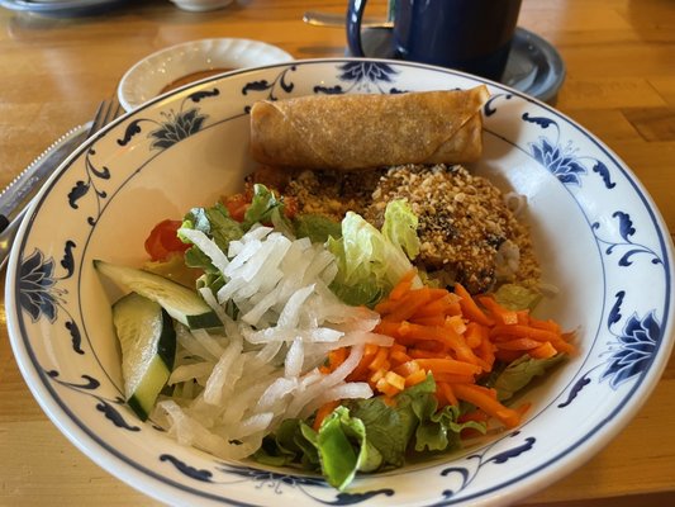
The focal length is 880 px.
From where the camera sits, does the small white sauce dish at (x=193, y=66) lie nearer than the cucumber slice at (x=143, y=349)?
No
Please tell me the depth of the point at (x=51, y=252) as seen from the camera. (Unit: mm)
Maybe 319 mm.
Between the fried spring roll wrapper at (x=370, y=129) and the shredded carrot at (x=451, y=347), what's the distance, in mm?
Estimated: 118 mm.
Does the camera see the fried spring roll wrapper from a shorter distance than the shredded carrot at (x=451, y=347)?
No
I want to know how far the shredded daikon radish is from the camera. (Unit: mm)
Around 320 mm.
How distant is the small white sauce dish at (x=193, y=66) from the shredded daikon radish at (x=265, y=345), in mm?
Approximately 233 mm.
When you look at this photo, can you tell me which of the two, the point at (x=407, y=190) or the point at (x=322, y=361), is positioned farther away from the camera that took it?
The point at (x=407, y=190) is deeper.
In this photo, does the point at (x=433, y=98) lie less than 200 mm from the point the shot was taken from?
No
